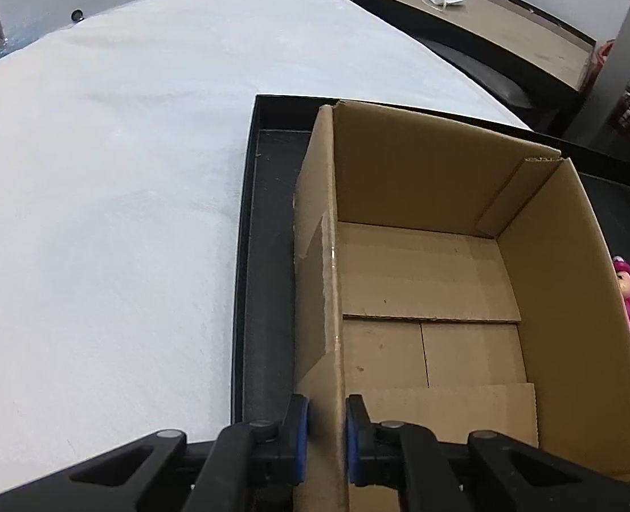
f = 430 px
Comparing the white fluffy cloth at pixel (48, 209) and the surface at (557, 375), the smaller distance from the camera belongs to the surface at (557, 375).
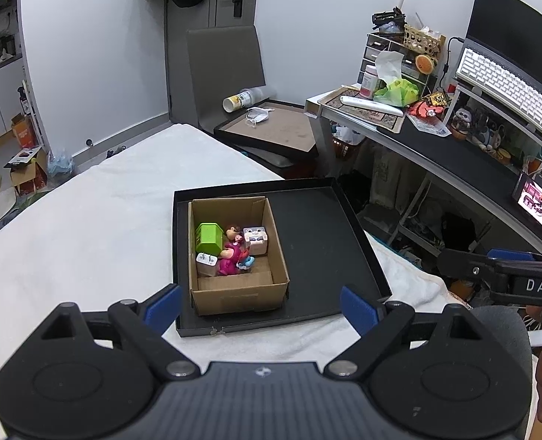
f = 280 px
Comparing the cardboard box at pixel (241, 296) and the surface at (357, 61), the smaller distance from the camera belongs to the cardboard box at pixel (241, 296).
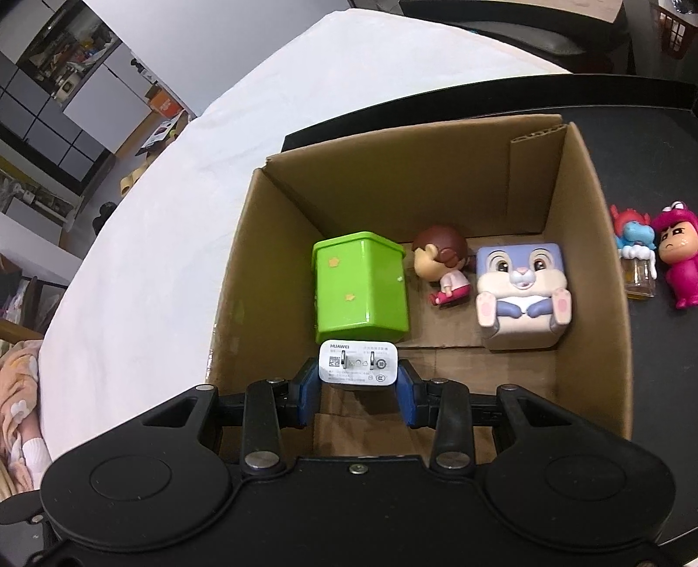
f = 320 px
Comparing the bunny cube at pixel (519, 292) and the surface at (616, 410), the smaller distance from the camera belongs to the surface at (616, 410).
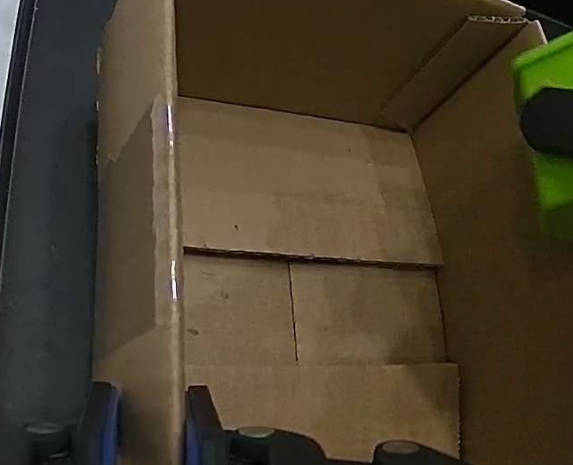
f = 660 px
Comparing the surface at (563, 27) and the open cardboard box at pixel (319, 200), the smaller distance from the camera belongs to the open cardboard box at pixel (319, 200).
